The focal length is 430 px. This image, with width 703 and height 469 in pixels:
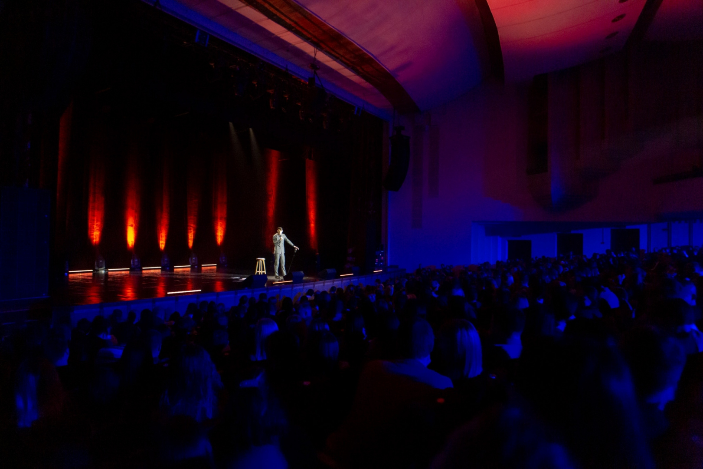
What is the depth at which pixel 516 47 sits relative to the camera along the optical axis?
1116 centimetres

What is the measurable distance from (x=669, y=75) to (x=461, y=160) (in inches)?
243

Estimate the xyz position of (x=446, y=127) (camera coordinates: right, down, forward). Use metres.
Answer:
(3.40, -3.86, 15.61)

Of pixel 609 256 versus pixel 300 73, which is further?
pixel 300 73

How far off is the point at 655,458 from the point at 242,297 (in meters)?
4.68

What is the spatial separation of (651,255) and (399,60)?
7.48m

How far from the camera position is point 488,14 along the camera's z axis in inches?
392

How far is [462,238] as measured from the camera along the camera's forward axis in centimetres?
1527

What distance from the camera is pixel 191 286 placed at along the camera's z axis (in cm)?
973

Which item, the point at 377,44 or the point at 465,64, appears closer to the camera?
the point at 377,44

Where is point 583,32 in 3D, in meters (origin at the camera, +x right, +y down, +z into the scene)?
(5.56, -4.84, 10.42)

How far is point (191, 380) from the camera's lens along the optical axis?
198cm

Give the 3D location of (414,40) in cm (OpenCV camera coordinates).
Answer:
(152, -468, 1049)

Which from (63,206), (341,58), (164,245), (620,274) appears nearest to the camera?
(620,274)

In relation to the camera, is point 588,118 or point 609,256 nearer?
point 609,256

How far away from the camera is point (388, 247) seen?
16.4 meters

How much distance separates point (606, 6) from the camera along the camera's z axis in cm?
908

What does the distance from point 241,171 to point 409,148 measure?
6.04 m

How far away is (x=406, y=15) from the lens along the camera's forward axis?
9.41 meters

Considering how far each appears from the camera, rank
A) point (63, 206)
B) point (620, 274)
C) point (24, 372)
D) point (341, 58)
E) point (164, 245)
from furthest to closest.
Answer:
point (164, 245) > point (341, 58) > point (63, 206) > point (620, 274) > point (24, 372)

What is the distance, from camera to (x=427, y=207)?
1592cm

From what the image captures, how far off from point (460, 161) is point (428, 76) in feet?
11.8

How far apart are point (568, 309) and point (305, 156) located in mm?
12138
